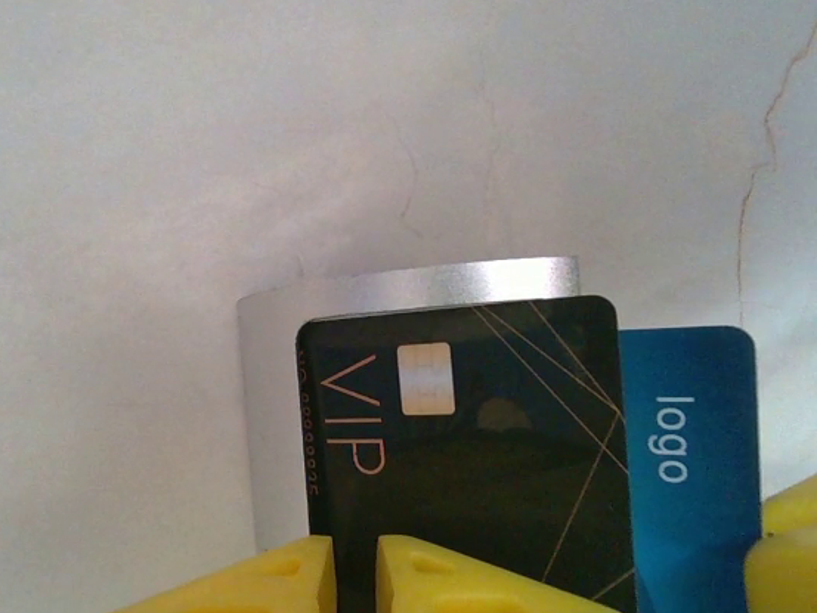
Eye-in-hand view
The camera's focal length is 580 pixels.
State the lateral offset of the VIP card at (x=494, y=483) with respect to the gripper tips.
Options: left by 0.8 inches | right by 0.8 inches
right by 0.8 inches

